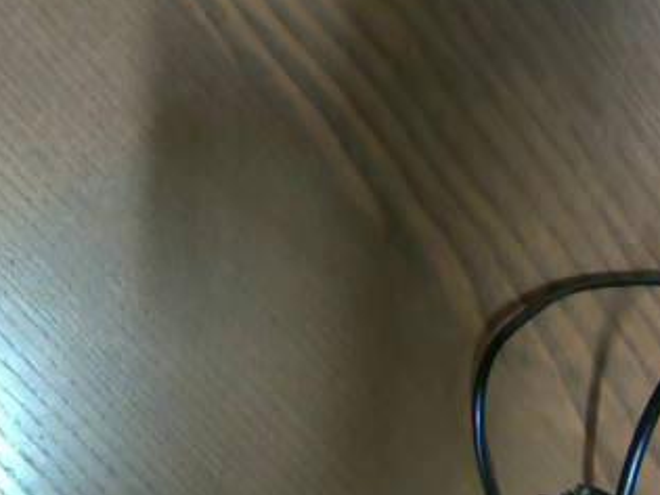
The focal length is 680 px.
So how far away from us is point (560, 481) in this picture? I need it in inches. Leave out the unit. 11.0
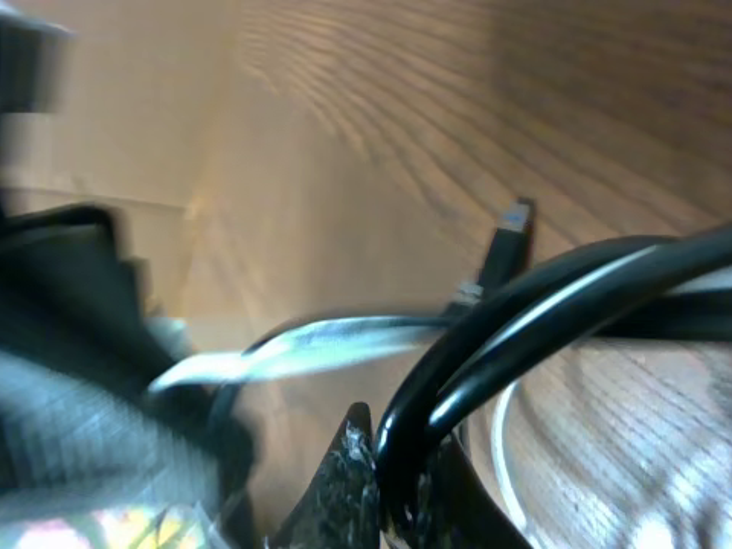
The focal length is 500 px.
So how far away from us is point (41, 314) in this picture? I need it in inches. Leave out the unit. 4.5
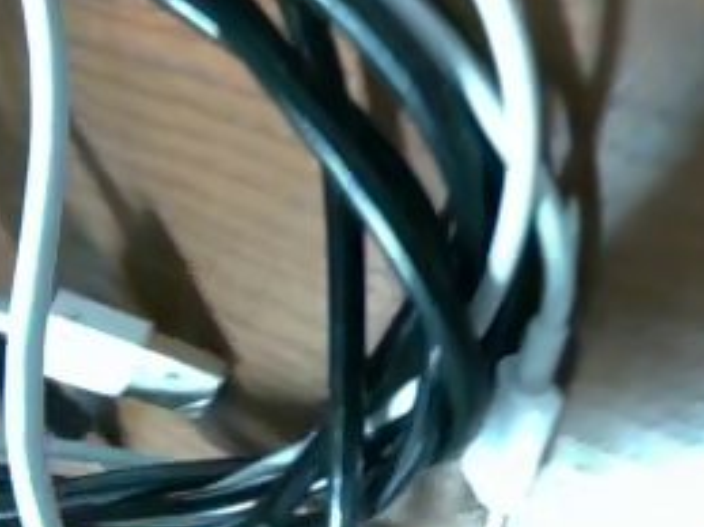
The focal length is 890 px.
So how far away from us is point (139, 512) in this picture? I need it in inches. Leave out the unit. 5.4
